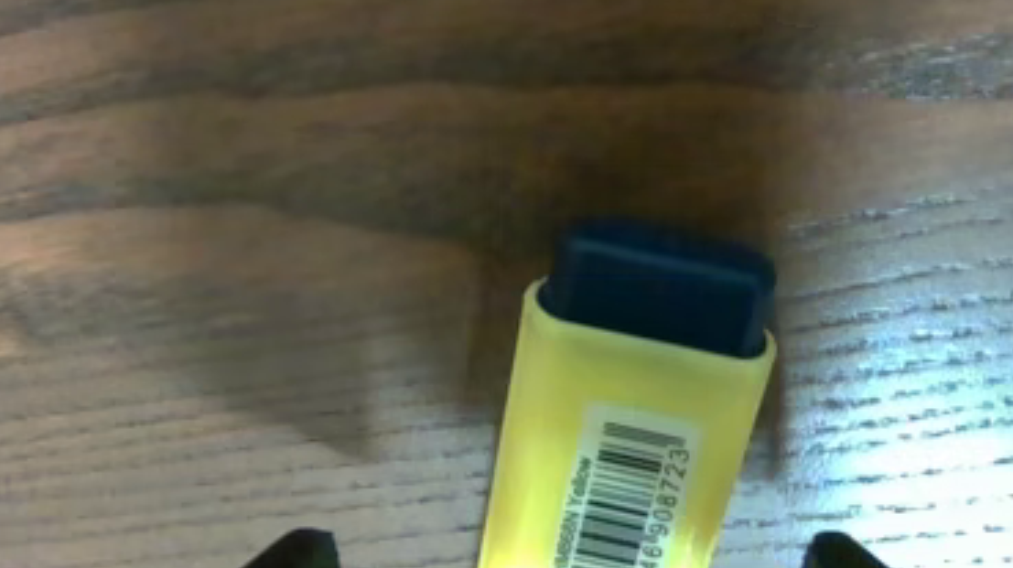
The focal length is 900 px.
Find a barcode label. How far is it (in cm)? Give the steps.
Pixel: (638, 459)
Opposite edges: (573, 513), (672, 536)
Size in pixels = sqrt((672 - 573)^2 + (536 - 513)^2) = 102 px
Physical size ≈ 1.0 cm
Depth = focal length * physical size / size in pixels = 900 * 1.0 / 102 = 8.8 cm
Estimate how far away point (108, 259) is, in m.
0.105
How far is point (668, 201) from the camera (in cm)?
9.5
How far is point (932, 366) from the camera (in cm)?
9.9
